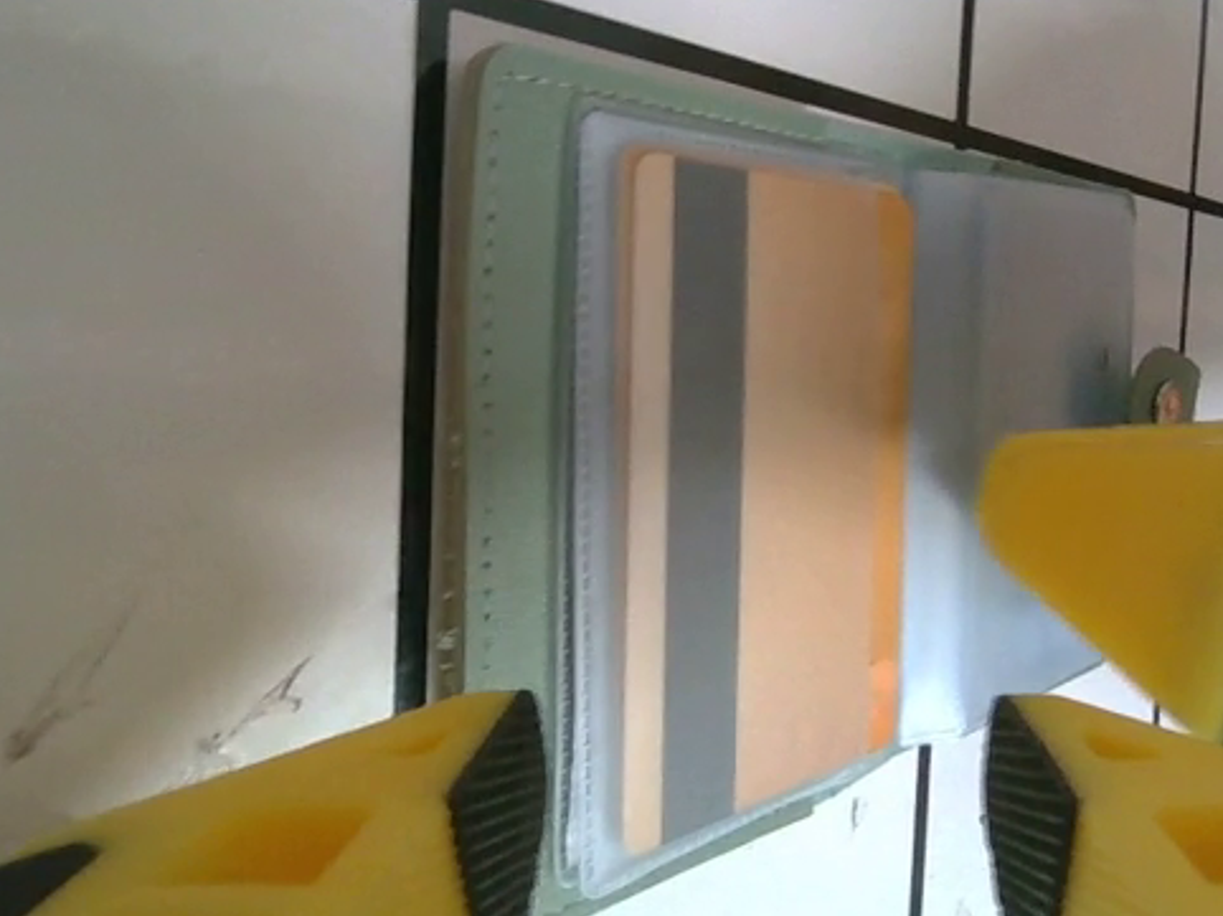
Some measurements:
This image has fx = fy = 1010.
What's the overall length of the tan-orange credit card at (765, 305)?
Approximately 87mm.

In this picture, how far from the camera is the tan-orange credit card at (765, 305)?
Approximately 135mm.

